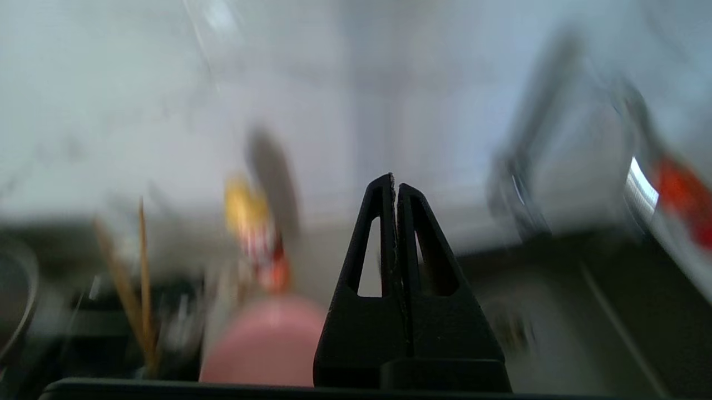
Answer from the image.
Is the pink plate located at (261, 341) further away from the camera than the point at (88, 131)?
yep
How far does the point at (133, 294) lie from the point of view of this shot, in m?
0.541
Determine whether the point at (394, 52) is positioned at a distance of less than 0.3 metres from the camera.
nope
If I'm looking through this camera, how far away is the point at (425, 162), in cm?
61.3
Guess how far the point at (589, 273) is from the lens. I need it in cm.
83.1
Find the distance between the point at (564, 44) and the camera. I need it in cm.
49.3
